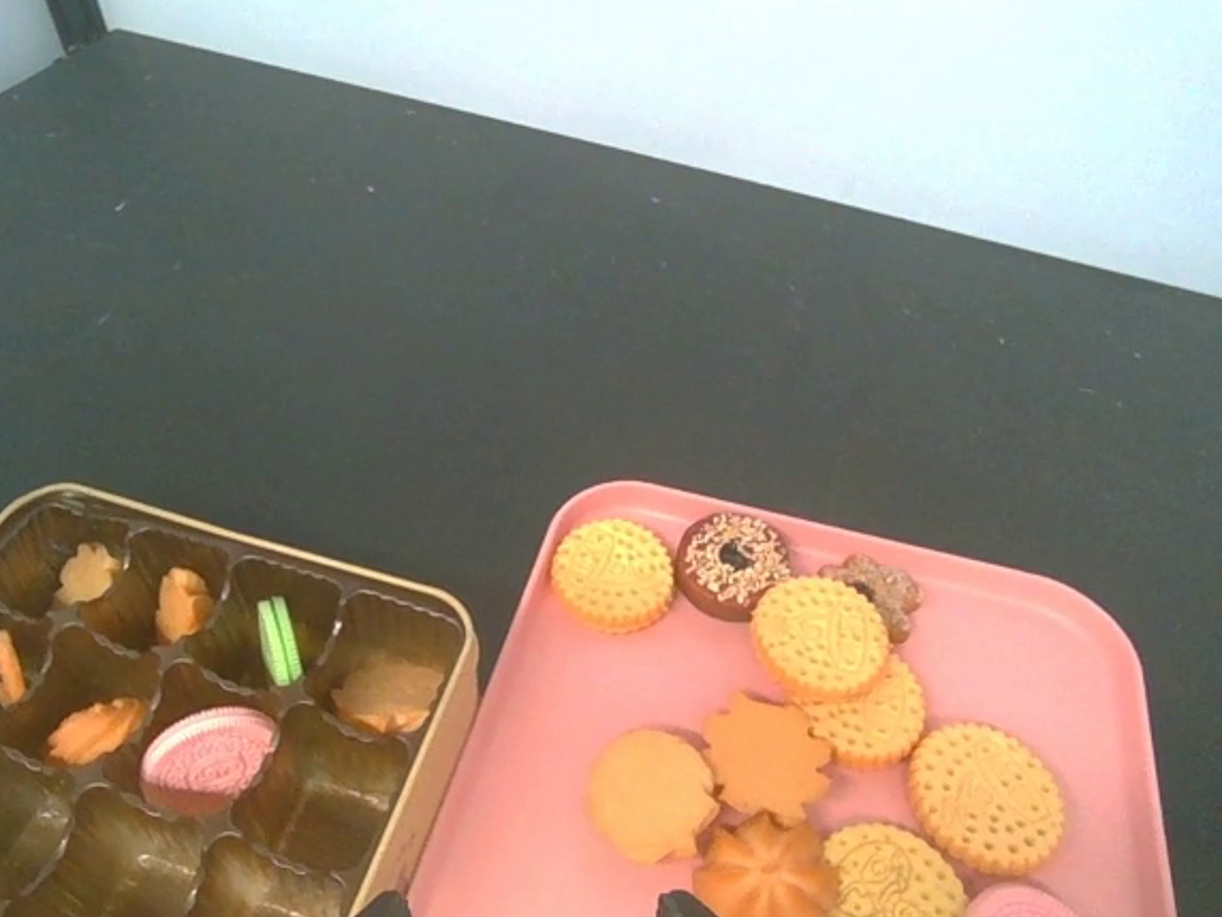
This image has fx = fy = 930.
Query: Is it the brown-gold compartmented tin or the pink tray that's closer to the camera? Reply in plain English.
Result: The nearer to the camera, of the brown-gold compartmented tin and the pink tray, is the brown-gold compartmented tin.
Query: Determine whether the pink sandwich cookie near (210, 751) is narrower than 18mm. True or false?
Result: false
Query: how far away is the pink sandwich cookie near (210, 751) from the camera in this shot
A rough figure will do. Reply in plain English.
Result: Along the camera's viewing axis, the pink sandwich cookie near (210, 751) is 282mm out.
